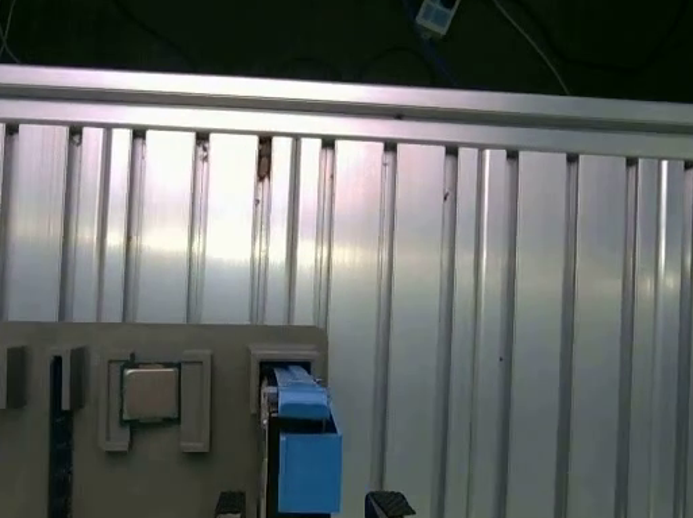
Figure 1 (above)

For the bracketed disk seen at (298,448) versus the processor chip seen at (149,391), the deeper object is the processor chip.
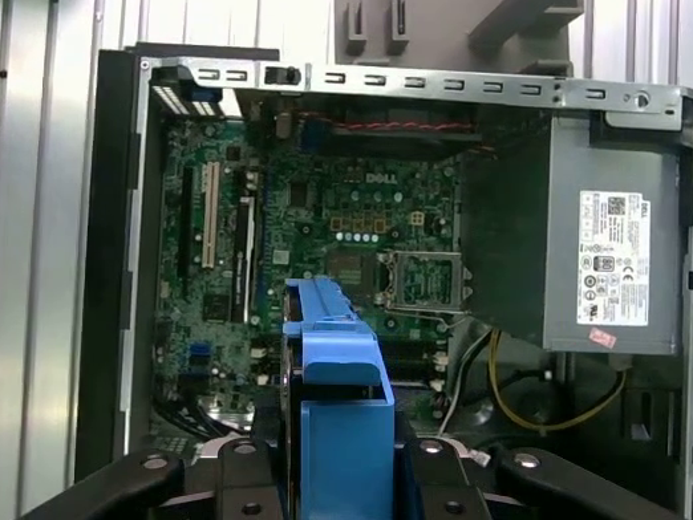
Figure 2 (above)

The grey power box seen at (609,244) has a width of 6.0in.
